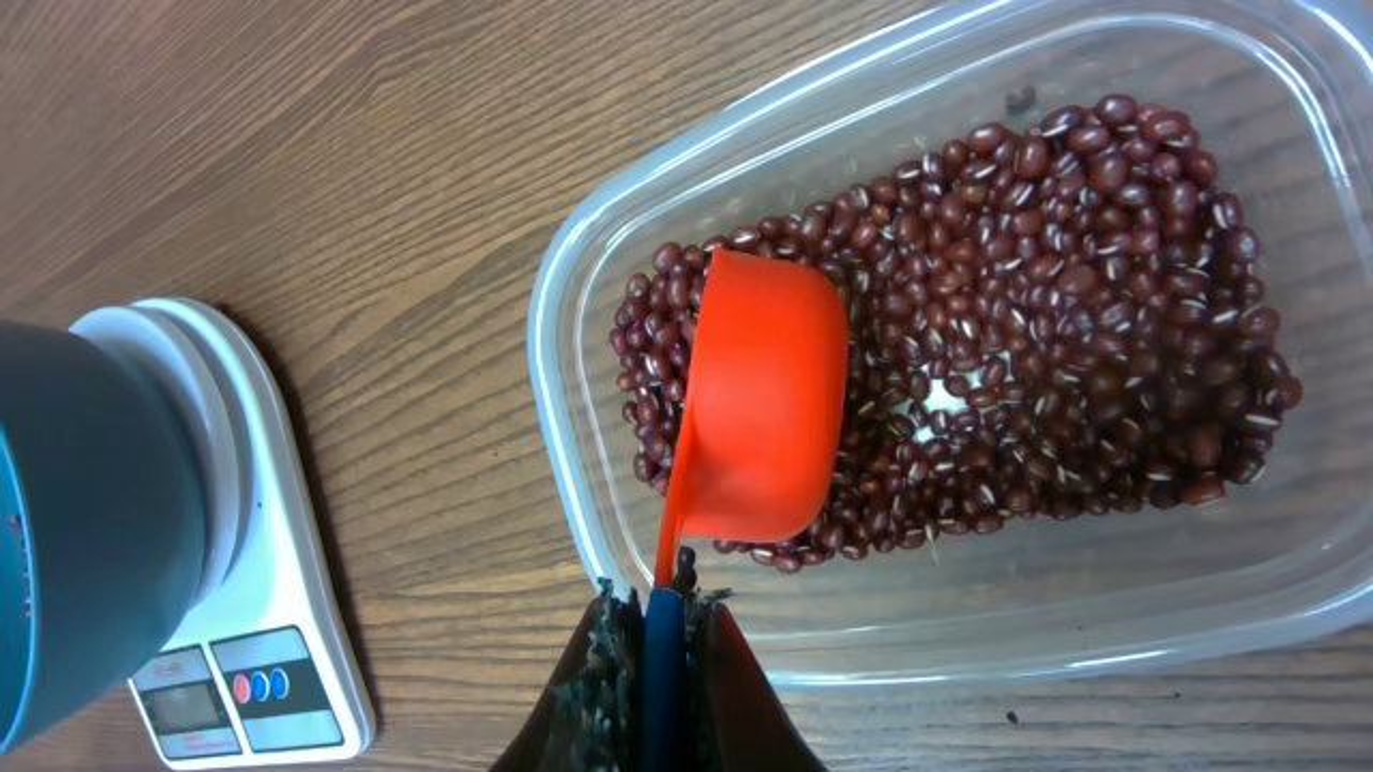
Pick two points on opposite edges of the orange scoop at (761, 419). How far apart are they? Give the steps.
Physical size ≈ 5.8 cm
Edge pixels: (740, 539), (789, 265)
Apparent size = √((789 - 740)² + (539 - 265)²) = 278 px
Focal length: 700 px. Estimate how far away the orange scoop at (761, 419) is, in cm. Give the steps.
Depth = focal length × physical size / apparent size = 700 × 5.8 / 278 = 14.6 cm
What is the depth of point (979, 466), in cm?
17.5
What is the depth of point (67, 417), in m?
0.231
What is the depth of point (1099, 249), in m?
0.151
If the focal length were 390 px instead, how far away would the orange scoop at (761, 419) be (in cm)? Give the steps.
Depth = focal length × physical size / apparent size = 390 × 5.8 / 278 = 8.1 cm
